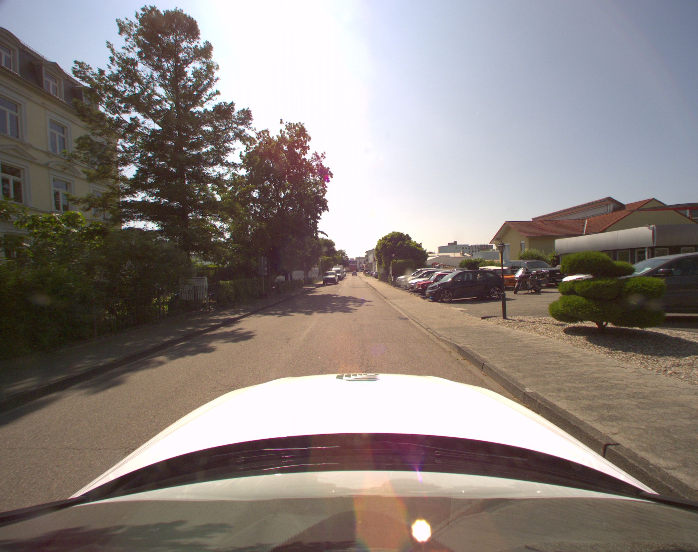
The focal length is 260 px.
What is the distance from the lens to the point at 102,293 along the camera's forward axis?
24.1 feet

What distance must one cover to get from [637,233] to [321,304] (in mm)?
20537

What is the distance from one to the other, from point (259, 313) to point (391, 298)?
8101 millimetres

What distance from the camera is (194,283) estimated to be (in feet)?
43.3

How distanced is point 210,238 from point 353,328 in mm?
8723

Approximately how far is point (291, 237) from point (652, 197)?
36.1m

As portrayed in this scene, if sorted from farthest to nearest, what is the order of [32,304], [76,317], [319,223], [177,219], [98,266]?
1. [319,223]
2. [177,219]
3. [98,266]
4. [76,317]
5. [32,304]

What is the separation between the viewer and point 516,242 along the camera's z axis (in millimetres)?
31416

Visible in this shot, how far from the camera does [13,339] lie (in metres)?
5.20

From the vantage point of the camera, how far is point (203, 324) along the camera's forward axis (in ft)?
29.7

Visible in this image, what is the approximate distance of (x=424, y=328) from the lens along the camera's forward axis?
293 inches

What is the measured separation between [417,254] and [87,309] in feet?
91.6

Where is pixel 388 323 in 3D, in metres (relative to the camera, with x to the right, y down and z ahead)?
(1.10, 1.53, 8.38)

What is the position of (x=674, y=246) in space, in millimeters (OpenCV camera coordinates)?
(20058, -1734, 16325)

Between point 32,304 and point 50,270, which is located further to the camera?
point 50,270

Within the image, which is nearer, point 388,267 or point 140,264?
point 140,264

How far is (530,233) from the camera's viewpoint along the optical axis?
28.6 meters

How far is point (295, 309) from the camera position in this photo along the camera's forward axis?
1256 cm

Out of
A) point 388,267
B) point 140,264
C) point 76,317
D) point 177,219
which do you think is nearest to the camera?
point 76,317

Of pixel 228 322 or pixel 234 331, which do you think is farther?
pixel 228 322

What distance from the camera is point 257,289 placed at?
17.7 meters

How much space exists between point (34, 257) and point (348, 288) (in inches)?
850

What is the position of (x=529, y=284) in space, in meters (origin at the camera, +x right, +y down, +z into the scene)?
(10.23, 0.60, 15.24)
